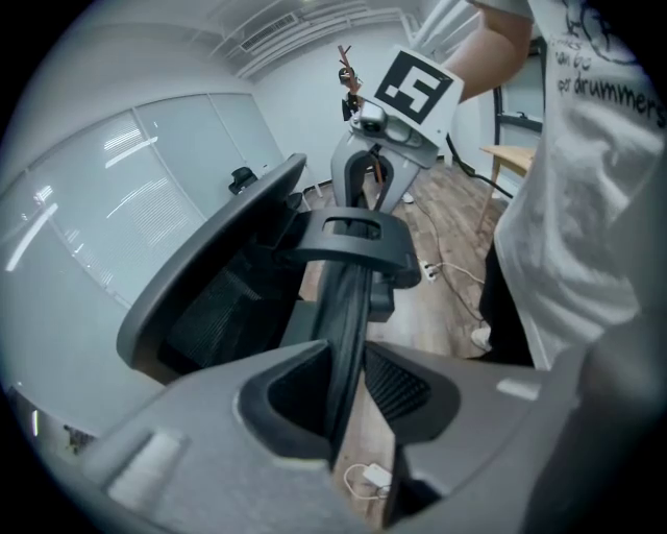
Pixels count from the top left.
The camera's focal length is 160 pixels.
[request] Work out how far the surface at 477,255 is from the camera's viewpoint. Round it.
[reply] 1.09 m
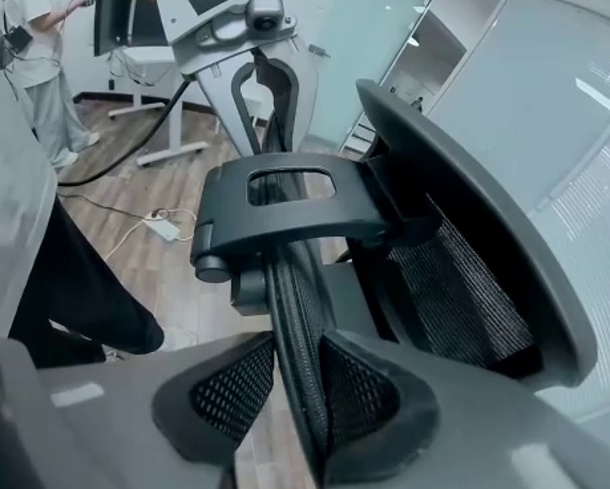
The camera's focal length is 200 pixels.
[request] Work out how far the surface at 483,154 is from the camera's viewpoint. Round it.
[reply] 1.02 m
